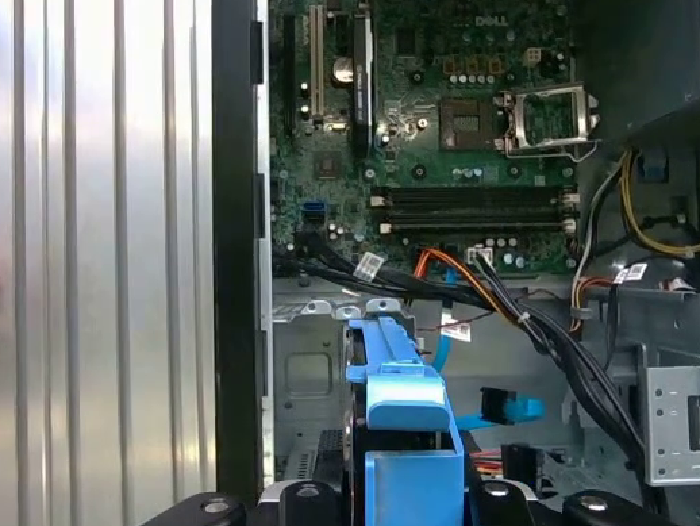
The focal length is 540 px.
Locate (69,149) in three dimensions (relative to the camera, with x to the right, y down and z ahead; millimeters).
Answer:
(-225, -91, 428)

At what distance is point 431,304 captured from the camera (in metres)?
0.37

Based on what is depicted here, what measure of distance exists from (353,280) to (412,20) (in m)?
0.22

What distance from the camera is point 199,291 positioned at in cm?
42.9

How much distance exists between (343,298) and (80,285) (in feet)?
0.71

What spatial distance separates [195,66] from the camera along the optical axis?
43.2 cm

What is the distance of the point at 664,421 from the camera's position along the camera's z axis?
27.3 centimetres

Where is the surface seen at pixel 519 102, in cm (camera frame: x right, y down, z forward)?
(13.1, -12.5, 41.0)

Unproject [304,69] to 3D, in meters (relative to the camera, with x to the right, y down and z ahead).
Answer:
(-0.035, -0.150, 0.411)

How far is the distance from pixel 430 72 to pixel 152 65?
8.84 inches

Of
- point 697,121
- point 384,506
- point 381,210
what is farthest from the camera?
point 381,210

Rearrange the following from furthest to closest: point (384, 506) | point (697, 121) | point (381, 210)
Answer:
point (381, 210), point (697, 121), point (384, 506)

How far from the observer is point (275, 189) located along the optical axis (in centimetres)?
40.2

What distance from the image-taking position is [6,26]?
1.405 ft

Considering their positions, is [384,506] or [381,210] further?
[381,210]

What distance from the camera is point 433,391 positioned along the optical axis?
0.404 feet

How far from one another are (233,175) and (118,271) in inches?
8.66

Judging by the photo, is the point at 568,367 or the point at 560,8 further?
the point at 560,8

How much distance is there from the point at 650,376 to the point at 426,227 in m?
0.18

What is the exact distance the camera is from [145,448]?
42.4 centimetres

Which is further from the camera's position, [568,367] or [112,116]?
[112,116]

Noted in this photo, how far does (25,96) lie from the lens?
428mm

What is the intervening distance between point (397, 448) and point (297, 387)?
314 millimetres
